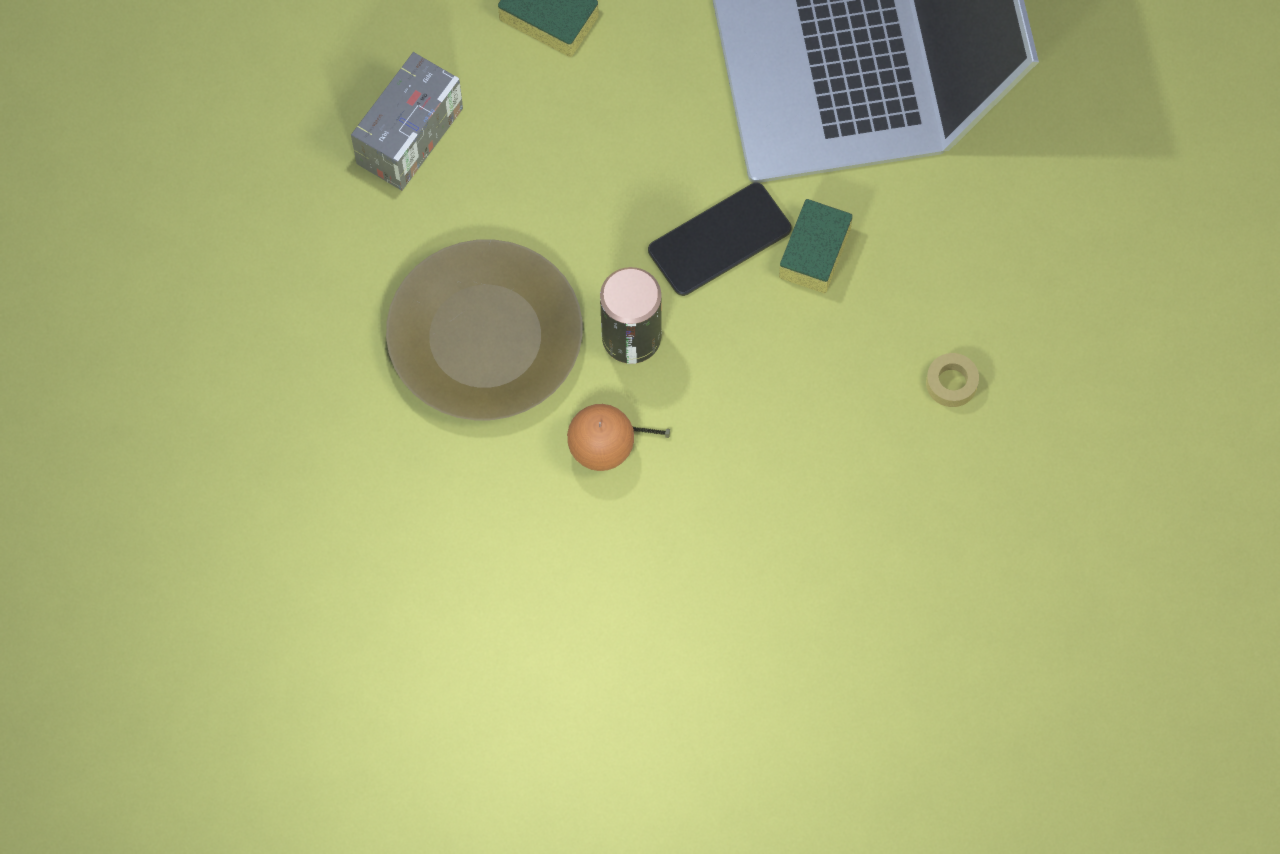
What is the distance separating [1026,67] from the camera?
11.279 ft

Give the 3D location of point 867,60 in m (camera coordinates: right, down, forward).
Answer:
(0.260, -0.418, 3.637)

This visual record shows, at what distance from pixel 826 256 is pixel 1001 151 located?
25.4cm

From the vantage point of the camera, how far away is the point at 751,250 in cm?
355.8

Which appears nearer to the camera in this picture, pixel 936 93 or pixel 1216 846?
pixel 1216 846

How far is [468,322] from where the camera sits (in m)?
3.533

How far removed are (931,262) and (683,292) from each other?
0.280 metres

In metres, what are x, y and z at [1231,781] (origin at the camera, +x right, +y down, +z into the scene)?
(0.621, 0.372, 3.344)

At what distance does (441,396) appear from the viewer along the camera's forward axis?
11.445 ft

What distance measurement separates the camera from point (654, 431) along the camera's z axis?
3.482 m

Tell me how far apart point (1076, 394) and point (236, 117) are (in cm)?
100.0

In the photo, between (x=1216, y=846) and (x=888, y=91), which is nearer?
(x=1216, y=846)

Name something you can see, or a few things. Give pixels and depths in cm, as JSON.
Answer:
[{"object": "box", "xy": [407, 121], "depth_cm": 354.2}]

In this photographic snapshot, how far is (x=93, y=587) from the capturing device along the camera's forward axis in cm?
342.8

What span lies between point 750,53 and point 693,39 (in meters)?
0.070

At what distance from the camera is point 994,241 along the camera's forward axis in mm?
3569

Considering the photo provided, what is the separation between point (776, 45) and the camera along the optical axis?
11.962 feet
